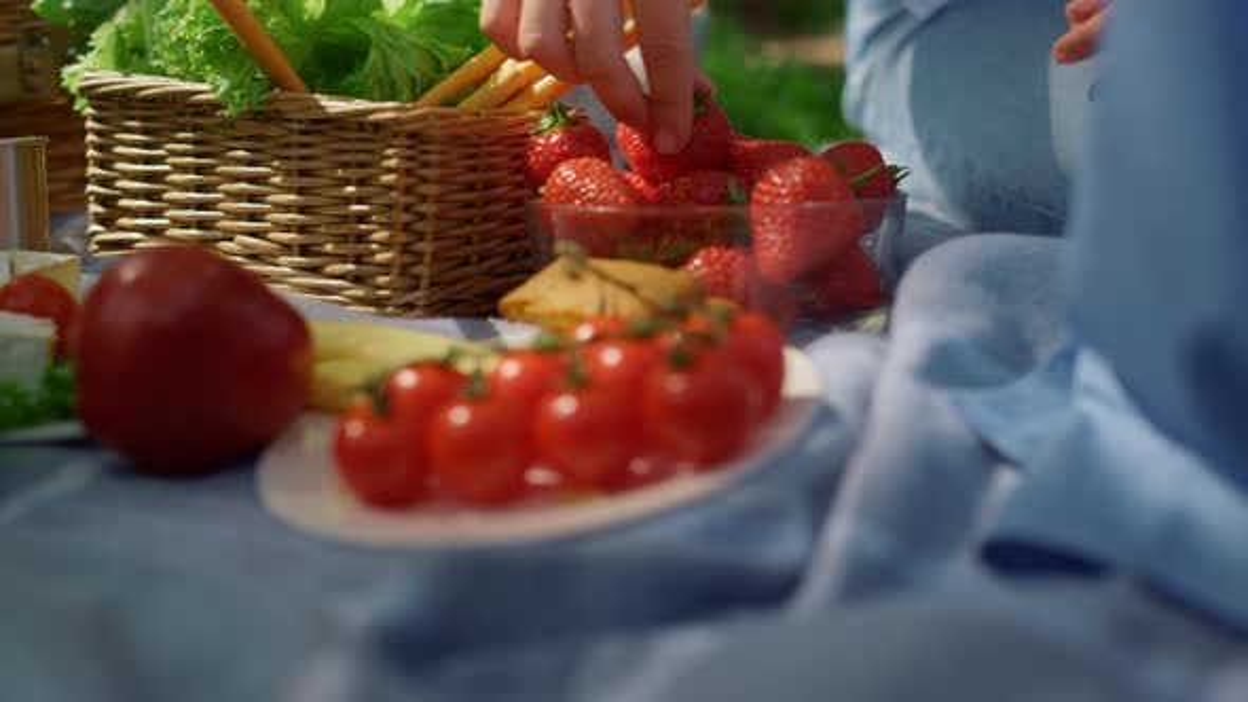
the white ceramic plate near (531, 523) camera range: 74 cm
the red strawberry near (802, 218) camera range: 93 cm
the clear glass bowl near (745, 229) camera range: 92 cm
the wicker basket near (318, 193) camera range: 102 cm
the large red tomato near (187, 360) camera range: 78 cm
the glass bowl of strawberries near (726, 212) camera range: 92 cm
